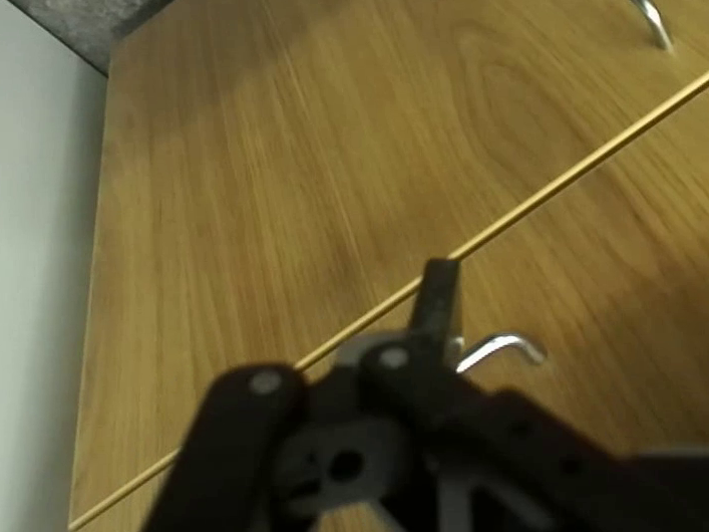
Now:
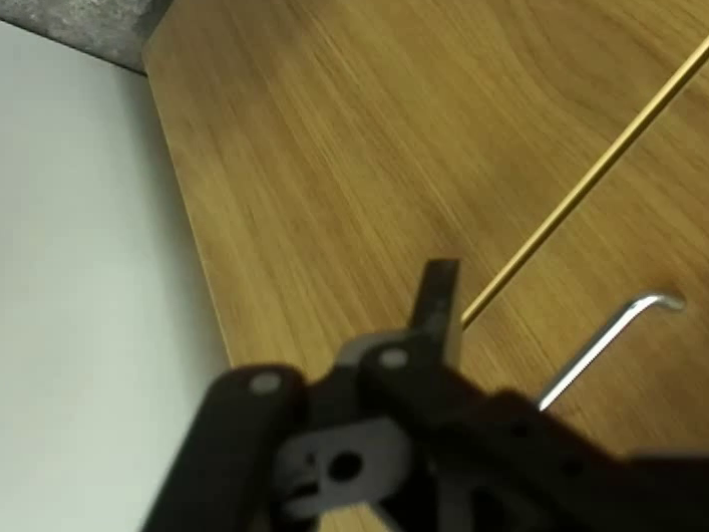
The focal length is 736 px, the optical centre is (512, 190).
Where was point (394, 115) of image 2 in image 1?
[329, 145]
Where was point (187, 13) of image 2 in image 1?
[168, 23]
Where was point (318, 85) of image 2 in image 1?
[267, 107]
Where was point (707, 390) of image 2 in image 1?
hidden
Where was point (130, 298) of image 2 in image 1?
[8, 268]
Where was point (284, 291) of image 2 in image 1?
[166, 287]
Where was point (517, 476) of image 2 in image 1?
on the gripper
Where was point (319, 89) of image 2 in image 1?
[267, 110]
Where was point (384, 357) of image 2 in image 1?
on the gripper
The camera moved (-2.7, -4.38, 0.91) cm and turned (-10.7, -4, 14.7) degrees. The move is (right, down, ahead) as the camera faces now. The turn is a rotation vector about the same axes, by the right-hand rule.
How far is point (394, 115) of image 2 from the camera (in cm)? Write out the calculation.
In image 1: (329, 145)
Lens distortion: small
With the camera's turn undone = (329, 145) rotated by (10.7, 4, -14.7) degrees = (356, 50)
Shift in y = 50 - 115 = -65 px
Pixels from centre = 50 - 190 = -140 px
Depth = (focal length * move down - pixels from centre * move ahead) / shift = (736 * (-4.38) - (-140) * 0.91) / (-65) = (-3223.68 - (-127.4)) / (-65) = -3096.28 / (-65) = 47.6 cm
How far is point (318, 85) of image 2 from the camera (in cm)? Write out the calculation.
In image 1: (267, 107)
Lens distortion: small
With the camera's turn undone = (267, 107) rotated by (10.7, 4, -14.7) degrees = (285, 28)
Shift in y = 28 - 85 = -57 px
Pixels from centre = 28 - 190 = -162 px
Depth = (focal length * move down - pixels from centre * move ahead) / shift = (736 * (-4.38) - (-162) * 0.91) / (-57) = (-3223.68 - (-147.42)) / (-57) = -3076.26 / (-57) = 54.0 cm
